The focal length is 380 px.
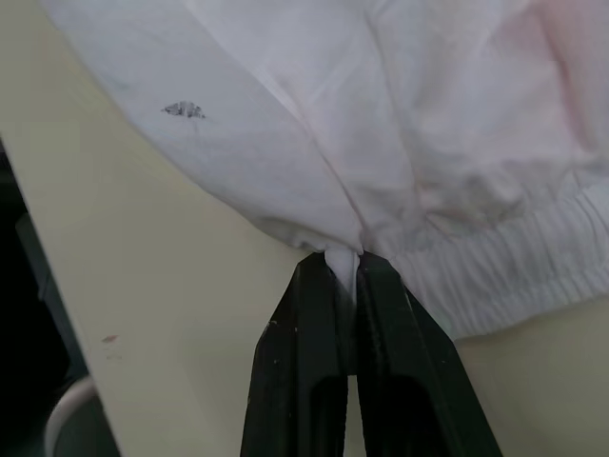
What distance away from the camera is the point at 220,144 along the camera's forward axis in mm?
87

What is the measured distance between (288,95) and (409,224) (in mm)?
43

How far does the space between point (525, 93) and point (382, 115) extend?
29mm

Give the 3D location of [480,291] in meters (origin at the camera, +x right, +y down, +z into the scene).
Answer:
(0.040, 0.014, 0.083)

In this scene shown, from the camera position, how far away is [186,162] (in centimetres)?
8.8

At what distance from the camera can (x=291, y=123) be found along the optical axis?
0.294ft

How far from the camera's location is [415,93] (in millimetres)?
81

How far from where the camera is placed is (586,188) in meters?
0.078

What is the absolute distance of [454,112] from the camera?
7.9 cm

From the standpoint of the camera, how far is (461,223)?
8.3 centimetres

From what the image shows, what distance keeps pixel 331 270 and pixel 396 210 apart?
0.071 feet

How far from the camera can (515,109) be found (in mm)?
77

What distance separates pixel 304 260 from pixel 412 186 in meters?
0.030

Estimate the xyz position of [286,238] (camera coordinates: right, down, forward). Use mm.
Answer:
(-3, 2, 89)

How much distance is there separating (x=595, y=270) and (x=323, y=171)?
2.39 inches

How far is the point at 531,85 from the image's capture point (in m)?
0.077

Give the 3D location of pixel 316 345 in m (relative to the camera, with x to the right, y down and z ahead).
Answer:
(0.003, 0.020, 0.063)
